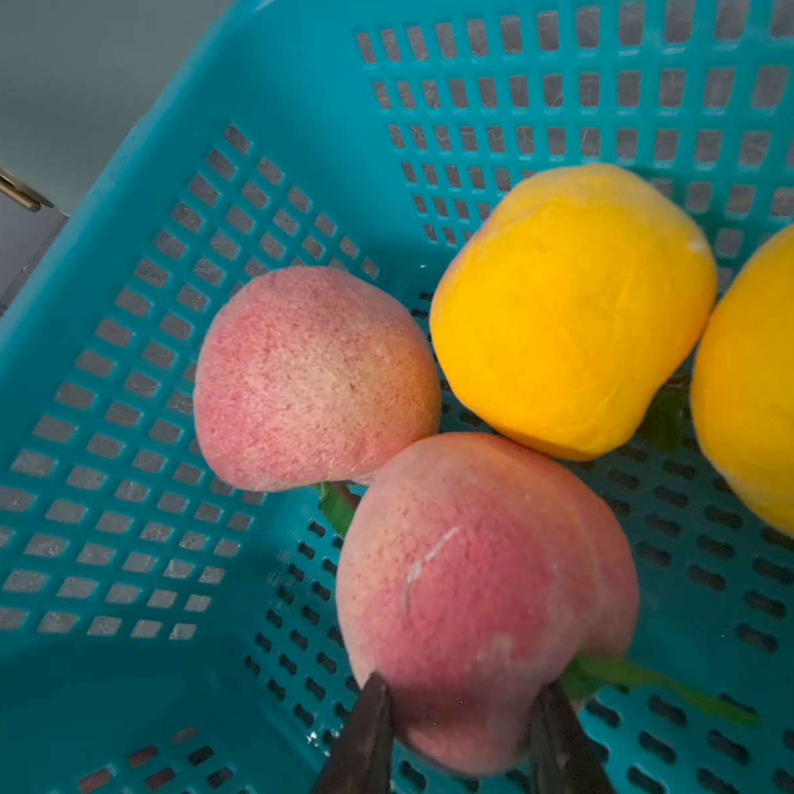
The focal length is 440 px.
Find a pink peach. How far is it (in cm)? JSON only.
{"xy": [478, 583], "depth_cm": 8.6}
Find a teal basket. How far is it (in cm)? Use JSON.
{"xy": [114, 206], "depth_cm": 13.4}
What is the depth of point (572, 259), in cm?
10.1
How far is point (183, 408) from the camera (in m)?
0.16
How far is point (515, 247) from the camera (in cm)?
10.7
